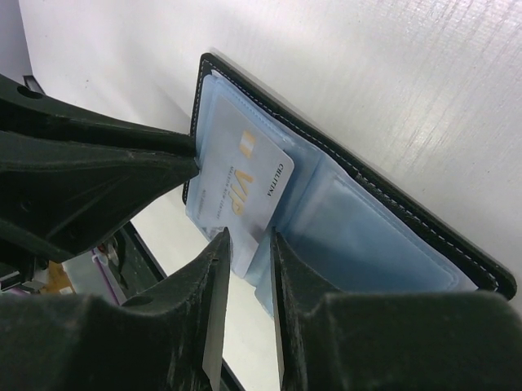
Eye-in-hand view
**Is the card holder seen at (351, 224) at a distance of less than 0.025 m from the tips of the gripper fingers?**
No

